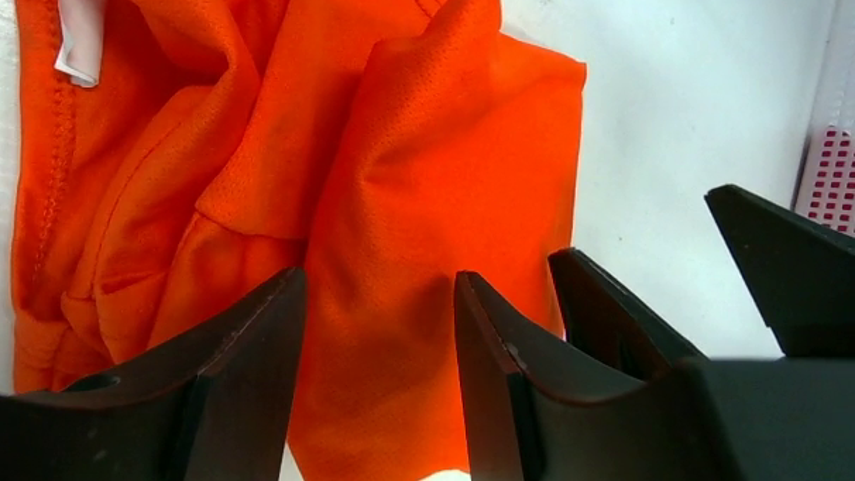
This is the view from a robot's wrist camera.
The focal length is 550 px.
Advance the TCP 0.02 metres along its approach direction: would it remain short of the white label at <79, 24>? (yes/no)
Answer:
yes
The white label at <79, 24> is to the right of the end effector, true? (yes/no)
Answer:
no
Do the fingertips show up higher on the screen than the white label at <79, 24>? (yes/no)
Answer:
no
